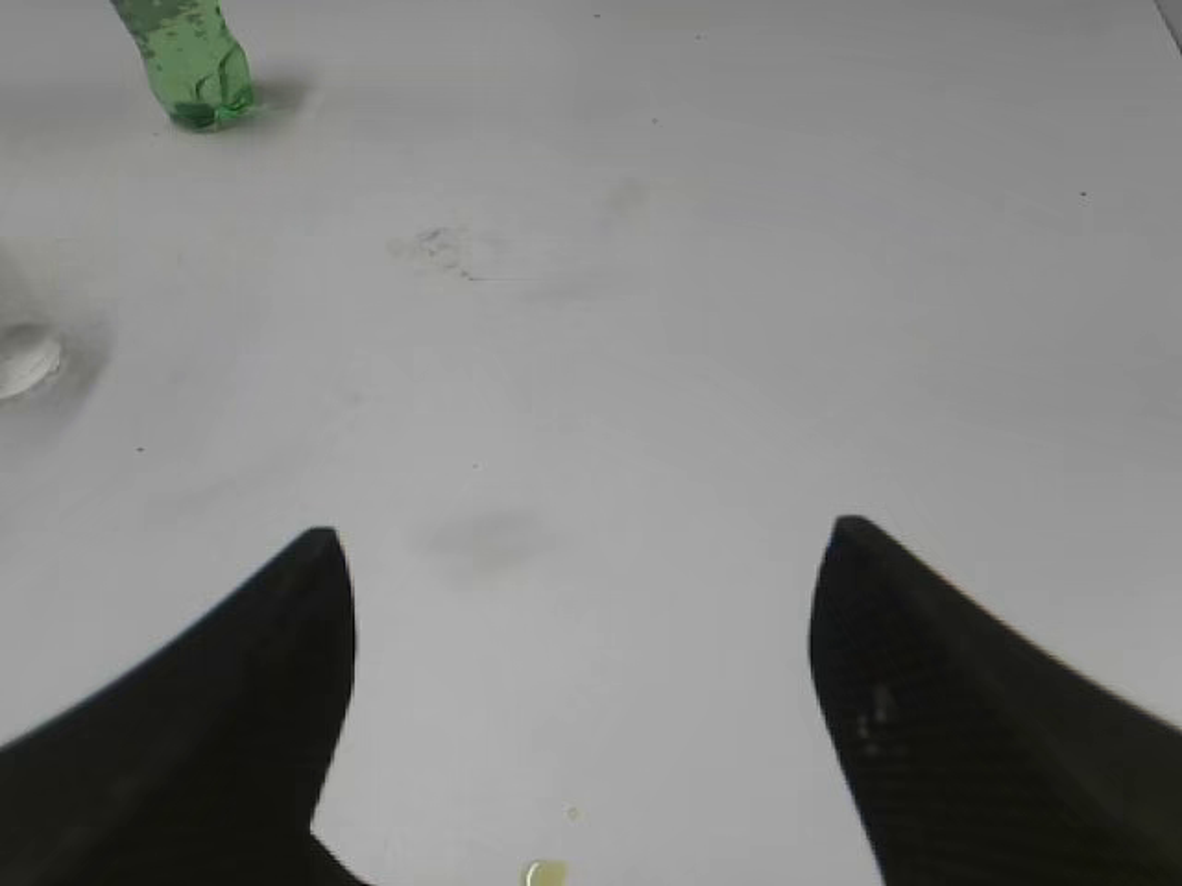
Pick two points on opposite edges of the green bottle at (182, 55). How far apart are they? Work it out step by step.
Actual size: about 5.4 cm
Edges: (146, 72), (230, 34)
Size in pixels = sqrt((230 - 146)^2 + (72 - 34)^2) = 92 px
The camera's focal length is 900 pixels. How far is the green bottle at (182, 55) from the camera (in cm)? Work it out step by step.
Depth = focal length * actual size / size in pixels = 900 * 5.4 / 92 = 52.8 cm
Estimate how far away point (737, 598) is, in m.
0.352
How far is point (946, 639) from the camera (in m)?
0.090
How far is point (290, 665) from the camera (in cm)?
9.5
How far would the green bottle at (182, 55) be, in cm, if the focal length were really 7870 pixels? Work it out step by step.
Depth = focal length * actual size / size in pixels = 7870 * 5.4 / 92 = 461.9 cm
